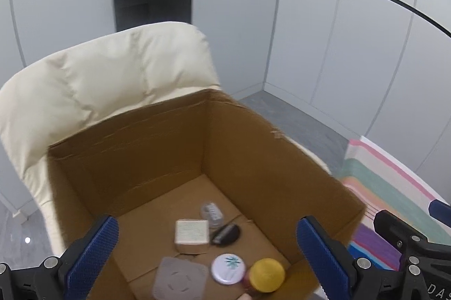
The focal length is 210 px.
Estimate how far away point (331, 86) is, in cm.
120.6
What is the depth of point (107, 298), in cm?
16.2
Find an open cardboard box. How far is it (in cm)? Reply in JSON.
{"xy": [277, 164], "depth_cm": 29.3}
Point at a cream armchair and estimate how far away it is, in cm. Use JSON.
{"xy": [104, 78], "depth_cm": 38.2}
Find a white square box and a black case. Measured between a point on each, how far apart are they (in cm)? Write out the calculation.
White square box: pixel (192, 232), depth ≈ 33.3 cm
Black case: pixel (225, 234), depth ≈ 36.5 cm
Difference across the image ≈ 6.0 cm
Depth difference = 36.5 − 33.3 = 3.2 cm
Straight-line distance = √(difference across the image² + depth difference²) = √(6.0² + 3.2²) = 6.8 cm
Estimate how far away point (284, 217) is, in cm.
32.1
